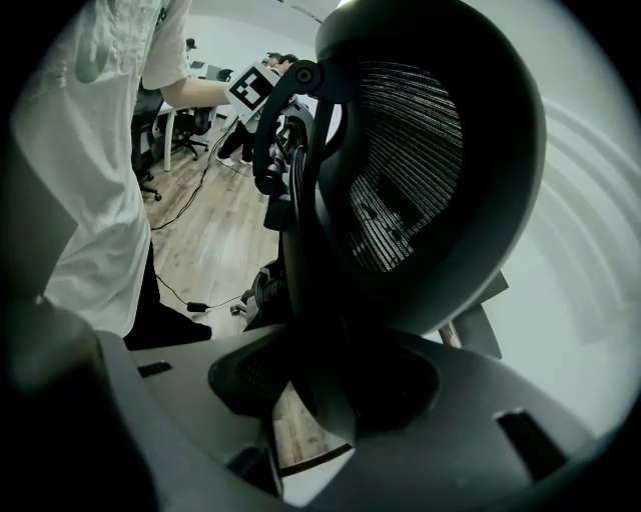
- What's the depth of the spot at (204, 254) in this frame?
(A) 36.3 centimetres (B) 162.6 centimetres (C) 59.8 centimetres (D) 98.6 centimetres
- (D) 98.6 centimetres
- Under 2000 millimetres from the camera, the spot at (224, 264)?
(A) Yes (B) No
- (A) Yes
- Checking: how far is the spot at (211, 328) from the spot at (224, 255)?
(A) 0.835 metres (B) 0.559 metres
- (B) 0.559 metres
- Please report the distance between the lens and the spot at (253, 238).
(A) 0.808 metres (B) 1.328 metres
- (B) 1.328 metres
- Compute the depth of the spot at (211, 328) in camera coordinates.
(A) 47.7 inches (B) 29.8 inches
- (B) 29.8 inches
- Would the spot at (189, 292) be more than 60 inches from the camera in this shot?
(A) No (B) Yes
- (A) No
